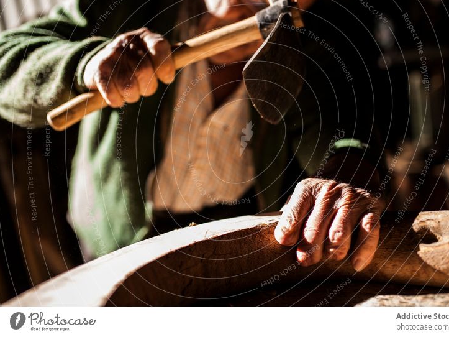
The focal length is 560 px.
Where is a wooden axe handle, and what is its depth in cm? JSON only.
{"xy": [179, 60], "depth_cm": 67.7}
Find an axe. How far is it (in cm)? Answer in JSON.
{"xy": [258, 73], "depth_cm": 68.5}
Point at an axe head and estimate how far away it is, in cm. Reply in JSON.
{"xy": [276, 59], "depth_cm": 68.3}
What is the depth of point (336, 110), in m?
0.832
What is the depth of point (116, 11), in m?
0.785
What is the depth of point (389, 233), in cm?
61.9
